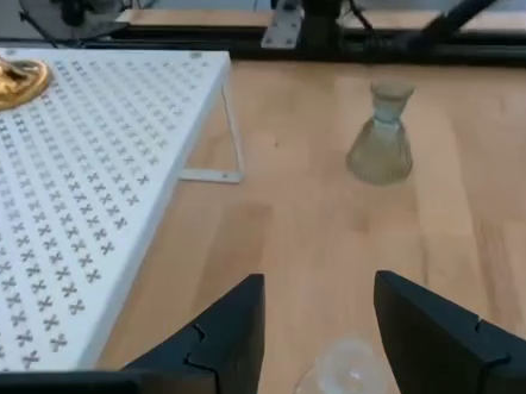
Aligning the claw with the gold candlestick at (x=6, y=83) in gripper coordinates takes 21.2cm left and 5.3cm up.
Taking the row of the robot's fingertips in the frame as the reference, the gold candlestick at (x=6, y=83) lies above it.
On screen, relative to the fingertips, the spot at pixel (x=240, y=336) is lower.
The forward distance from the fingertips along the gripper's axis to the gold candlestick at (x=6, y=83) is 20.0cm.
